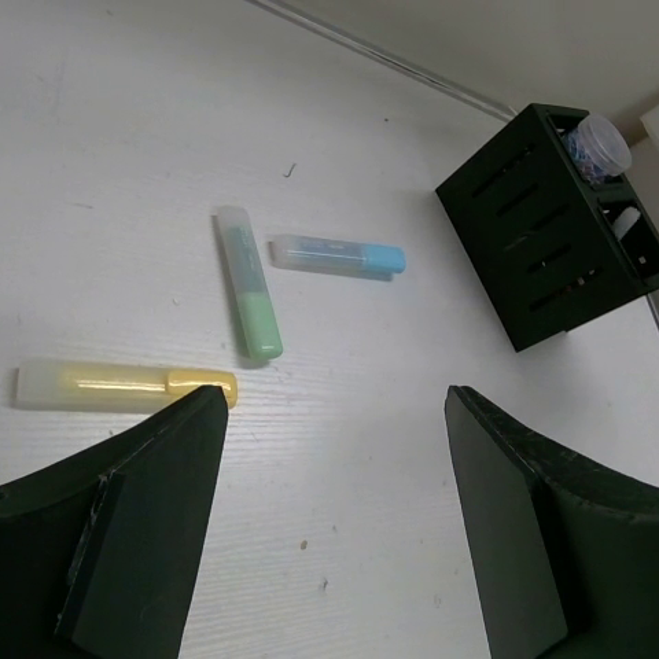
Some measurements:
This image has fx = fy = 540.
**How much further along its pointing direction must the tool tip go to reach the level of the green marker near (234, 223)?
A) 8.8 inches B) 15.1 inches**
A) 8.8 inches

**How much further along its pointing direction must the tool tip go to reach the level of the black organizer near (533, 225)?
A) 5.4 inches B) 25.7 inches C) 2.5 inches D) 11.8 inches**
D) 11.8 inches

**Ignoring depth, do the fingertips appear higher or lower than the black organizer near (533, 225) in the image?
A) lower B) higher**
A) lower

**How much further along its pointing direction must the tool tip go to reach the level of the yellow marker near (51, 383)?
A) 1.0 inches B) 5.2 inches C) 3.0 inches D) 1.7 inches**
C) 3.0 inches

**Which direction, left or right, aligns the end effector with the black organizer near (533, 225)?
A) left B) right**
B) right

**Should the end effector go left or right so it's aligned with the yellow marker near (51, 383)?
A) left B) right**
A) left

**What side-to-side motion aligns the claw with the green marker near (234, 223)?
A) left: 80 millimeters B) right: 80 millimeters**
A) left: 80 millimeters

